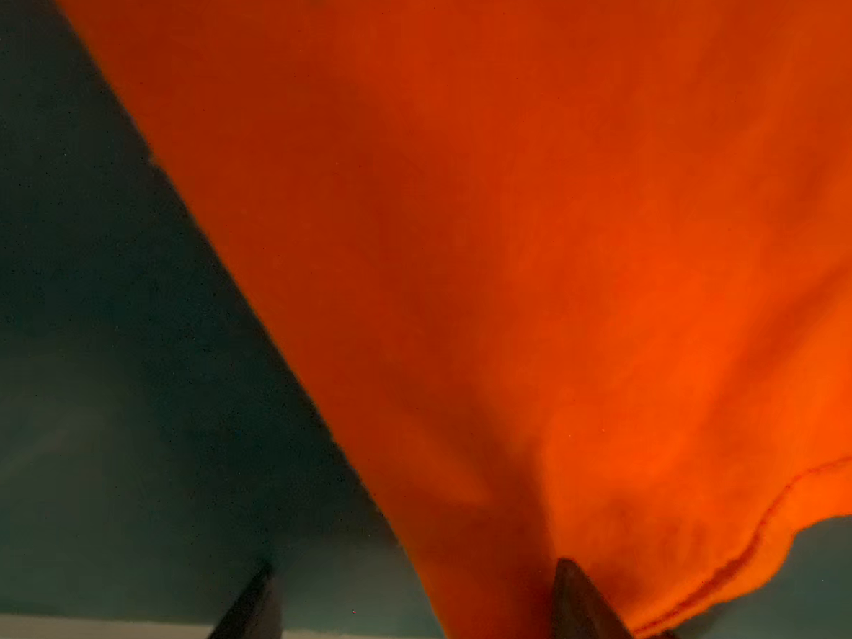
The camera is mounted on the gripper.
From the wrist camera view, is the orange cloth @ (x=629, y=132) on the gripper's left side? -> No
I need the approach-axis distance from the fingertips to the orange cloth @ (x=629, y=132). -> About 13 millimeters
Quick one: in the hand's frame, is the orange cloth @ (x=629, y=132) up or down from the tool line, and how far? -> Up 74 millimeters
